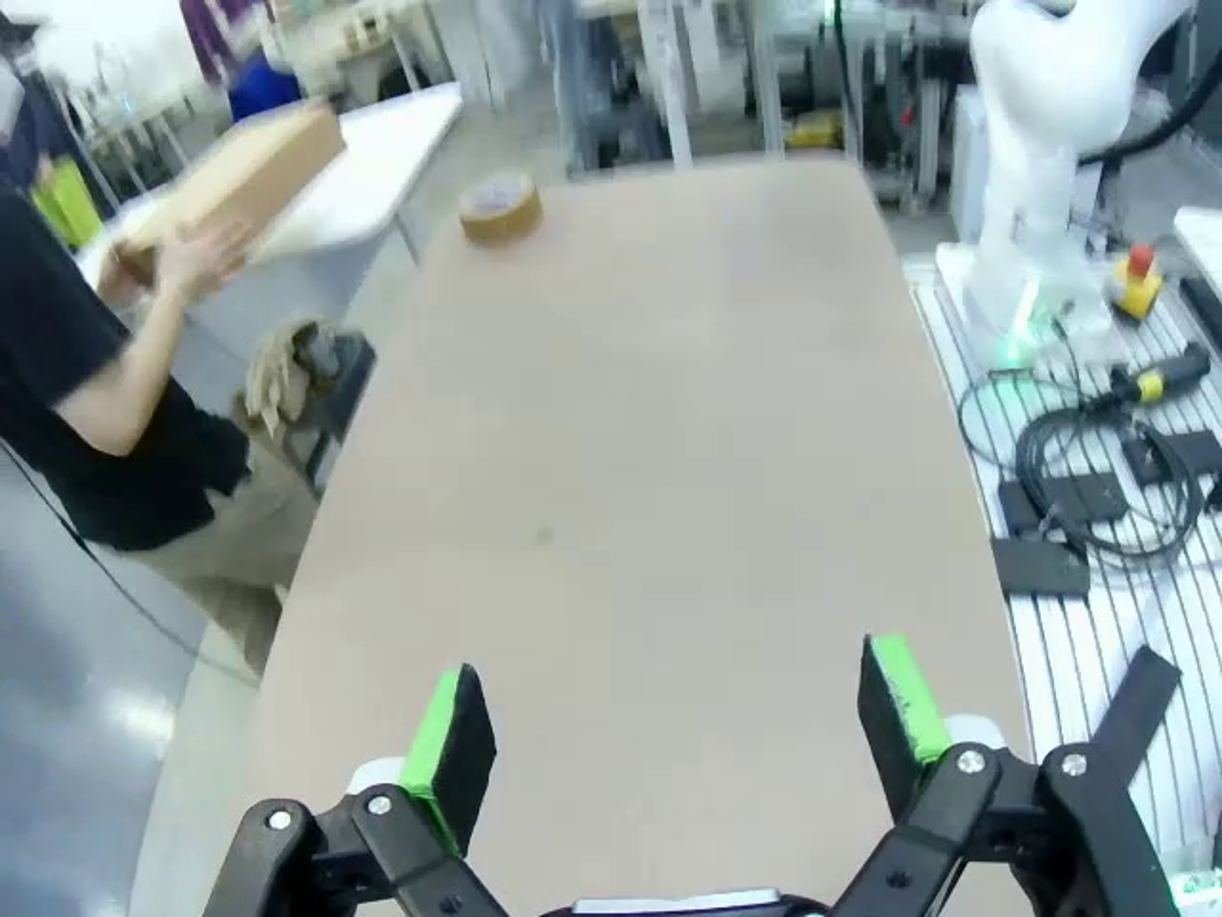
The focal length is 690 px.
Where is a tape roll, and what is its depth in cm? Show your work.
Position in the image: (499, 211)
Edge pixels: (463, 222), (539, 196)
Span in the image = sqrt((539 - 463)^2 + (222 - 196)^2) = 80 px
Physical span: about 10.5 cm
Distance = focal length * physical span / span in the image = 690 * 10.5 / 80 = 90.6 cm
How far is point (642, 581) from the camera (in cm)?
52.6
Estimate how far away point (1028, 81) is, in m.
0.538
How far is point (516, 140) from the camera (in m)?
3.158
